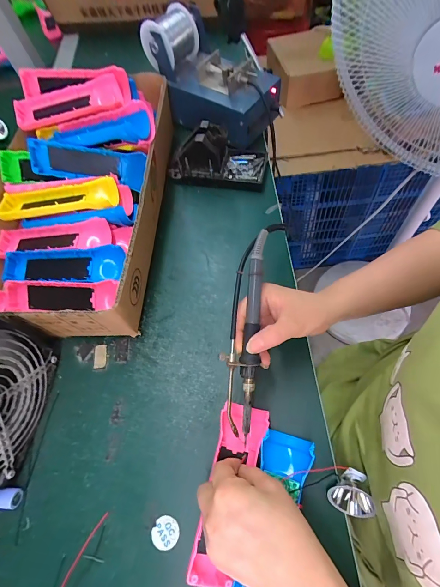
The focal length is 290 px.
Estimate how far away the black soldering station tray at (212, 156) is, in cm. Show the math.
Endpoints: (170, 161), (268, 161)
True size ≈ 15.4 cm
Size in pixels = 268 - 170 = 98 px
Distance from the camera = focal length × true size / size in pixels = 290 × 15.4 / 98 = 45.6 cm
